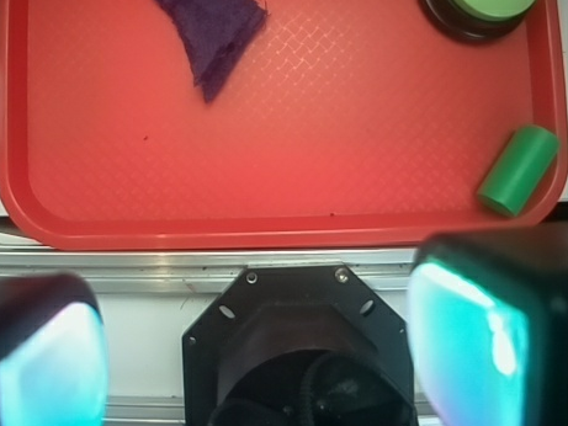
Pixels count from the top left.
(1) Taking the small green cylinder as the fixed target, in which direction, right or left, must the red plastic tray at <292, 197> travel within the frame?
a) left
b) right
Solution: b
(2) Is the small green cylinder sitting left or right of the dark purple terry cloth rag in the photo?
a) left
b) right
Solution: b
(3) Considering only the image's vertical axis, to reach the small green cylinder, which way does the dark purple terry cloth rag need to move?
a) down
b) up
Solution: a
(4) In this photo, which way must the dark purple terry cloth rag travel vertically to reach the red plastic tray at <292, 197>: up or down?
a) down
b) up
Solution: a
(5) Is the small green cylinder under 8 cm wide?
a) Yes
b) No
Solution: a
